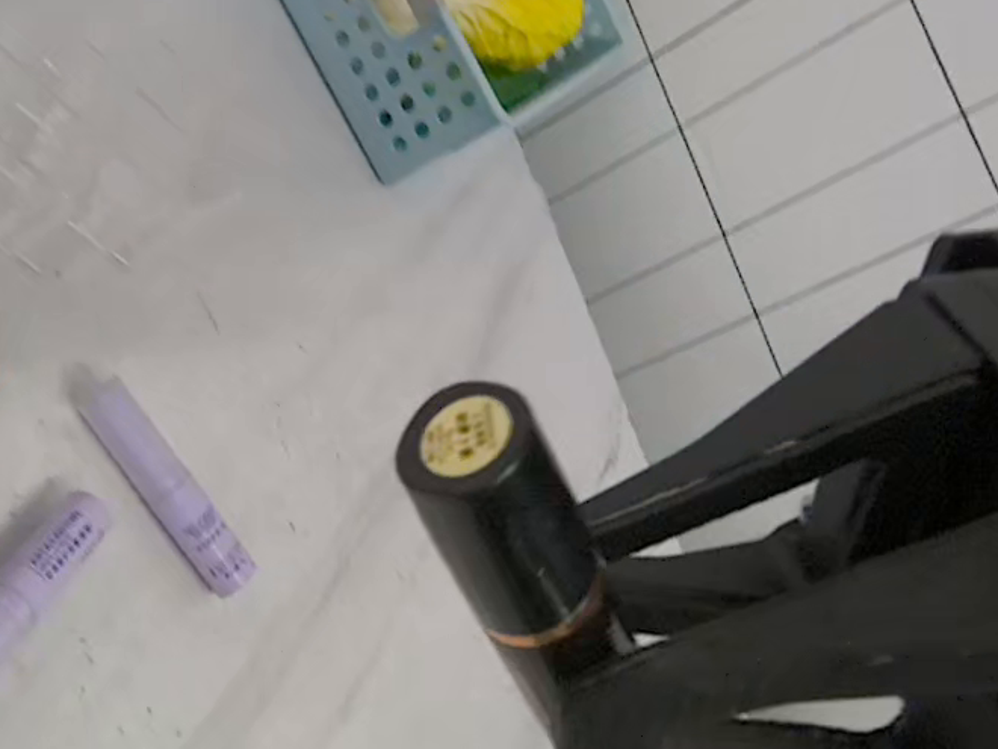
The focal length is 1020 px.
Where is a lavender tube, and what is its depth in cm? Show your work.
Pixel: (111, 409)
Opposite edges: (89, 384), (242, 587)
Size in pixels = √((242 - 89)² + (587 - 384)²) = 254 px
Physical size ≈ 8.4 cm
Depth = focal length × physical size / size in pixels = 1020 × 8.4 / 254 = 33.7 cm
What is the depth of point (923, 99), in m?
0.673
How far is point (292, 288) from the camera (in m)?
0.465
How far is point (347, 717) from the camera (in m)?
0.394
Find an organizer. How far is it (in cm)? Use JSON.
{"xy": [413, 94], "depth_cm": 51.6}
